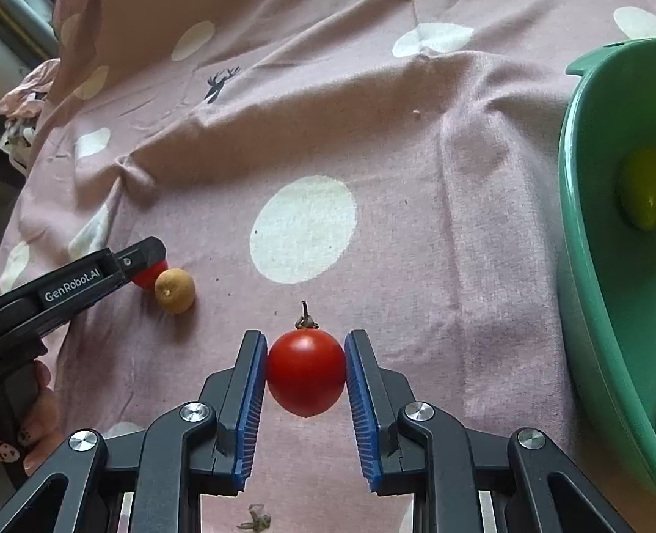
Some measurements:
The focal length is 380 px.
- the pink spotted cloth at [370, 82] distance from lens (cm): 21
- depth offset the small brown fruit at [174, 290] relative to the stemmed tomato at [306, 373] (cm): 9
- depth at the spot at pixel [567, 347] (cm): 11
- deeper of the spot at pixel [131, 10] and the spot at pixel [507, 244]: spot at pixel [131, 10]
